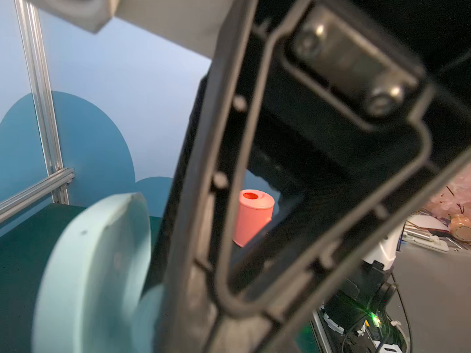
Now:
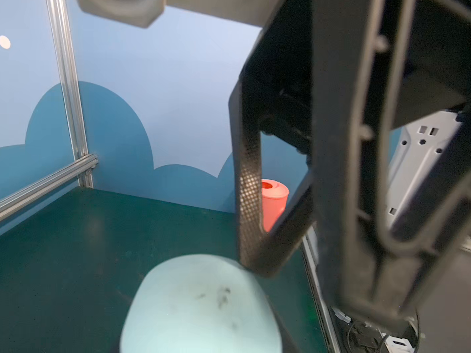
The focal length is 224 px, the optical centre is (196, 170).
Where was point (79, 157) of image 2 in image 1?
[52, 171]
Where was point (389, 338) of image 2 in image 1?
[382, 346]
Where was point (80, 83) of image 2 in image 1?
[53, 93]
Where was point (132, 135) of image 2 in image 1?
[112, 147]
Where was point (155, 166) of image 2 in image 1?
[137, 179]
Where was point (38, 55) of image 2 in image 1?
[6, 62]
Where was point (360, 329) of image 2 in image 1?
[354, 340]
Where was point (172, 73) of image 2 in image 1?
[153, 83]
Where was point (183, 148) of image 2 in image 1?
[166, 160]
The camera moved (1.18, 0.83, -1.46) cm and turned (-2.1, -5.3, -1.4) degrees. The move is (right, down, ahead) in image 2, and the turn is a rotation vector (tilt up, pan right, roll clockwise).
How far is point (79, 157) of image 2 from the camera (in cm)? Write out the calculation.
Same point in image 1: (52, 171)
Lens distortion: small
Without the rotation = (52, 171) rotated by (2.1, 5.3, 1.4) degrees = (80, 160)
Parallax in y = 160 − 157 = 3 px, too small to triangulate
Depth ≈ 71.0 cm
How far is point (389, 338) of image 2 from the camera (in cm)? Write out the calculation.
Same point in image 1: (382, 346)
Lens distortion: small, but non-square pixels can throw off triangulation
Depth ≈ 36.5 cm
